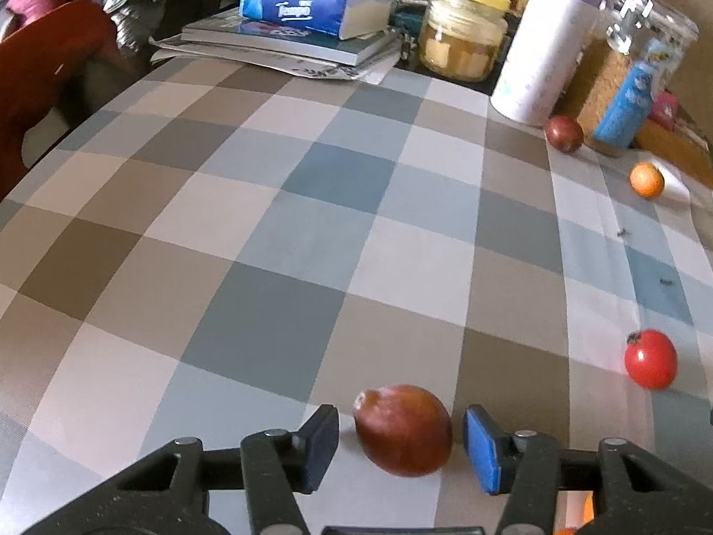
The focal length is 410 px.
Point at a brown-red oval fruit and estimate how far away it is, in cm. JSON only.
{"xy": [403, 430], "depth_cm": 13.9}
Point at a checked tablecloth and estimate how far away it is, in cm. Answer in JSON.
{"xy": [269, 224], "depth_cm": 22.7}
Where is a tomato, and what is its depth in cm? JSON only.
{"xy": [651, 358], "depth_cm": 20.3}
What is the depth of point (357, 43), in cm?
38.2
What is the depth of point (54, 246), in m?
0.183
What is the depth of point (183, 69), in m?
0.327
